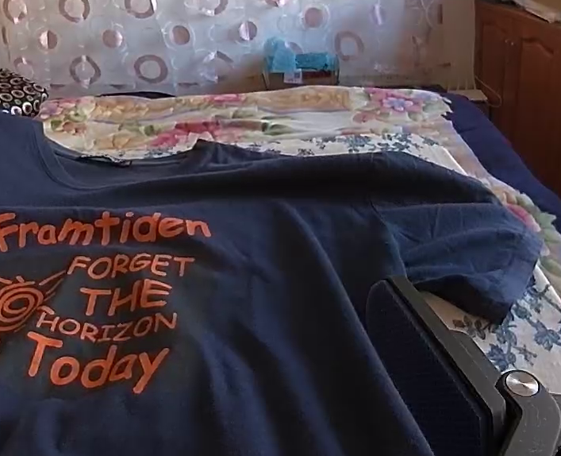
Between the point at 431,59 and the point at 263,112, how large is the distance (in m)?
1.115

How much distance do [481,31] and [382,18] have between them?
0.477 m

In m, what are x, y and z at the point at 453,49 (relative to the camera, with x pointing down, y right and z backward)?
(-0.755, 0.817, -2.068)

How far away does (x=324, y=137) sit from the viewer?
1.197 meters

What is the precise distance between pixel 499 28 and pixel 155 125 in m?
1.495

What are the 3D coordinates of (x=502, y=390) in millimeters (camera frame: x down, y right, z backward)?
(30, 41, -81)

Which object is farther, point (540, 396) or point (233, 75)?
point (233, 75)

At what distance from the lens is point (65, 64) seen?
2117 mm

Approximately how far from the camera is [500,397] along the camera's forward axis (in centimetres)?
7.8

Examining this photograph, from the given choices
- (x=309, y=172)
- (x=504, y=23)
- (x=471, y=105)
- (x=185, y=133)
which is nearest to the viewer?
(x=309, y=172)

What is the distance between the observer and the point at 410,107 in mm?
1388

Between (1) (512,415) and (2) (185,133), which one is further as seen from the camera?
(2) (185,133)

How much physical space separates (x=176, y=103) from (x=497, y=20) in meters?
1.401

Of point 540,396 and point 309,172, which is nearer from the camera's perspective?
point 540,396

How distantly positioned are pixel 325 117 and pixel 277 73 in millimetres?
784

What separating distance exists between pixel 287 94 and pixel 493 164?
0.701m

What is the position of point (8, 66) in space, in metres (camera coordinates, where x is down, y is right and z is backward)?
(-0.786, -1.333, -2.111)

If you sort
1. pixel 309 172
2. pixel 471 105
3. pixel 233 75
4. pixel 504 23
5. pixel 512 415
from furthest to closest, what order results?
pixel 233 75, pixel 504 23, pixel 471 105, pixel 309 172, pixel 512 415

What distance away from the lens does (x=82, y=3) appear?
6.483ft

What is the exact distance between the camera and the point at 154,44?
2081 mm

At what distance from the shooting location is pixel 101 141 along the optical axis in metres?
1.172

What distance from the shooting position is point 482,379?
0.272 ft

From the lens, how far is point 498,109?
194.7 cm
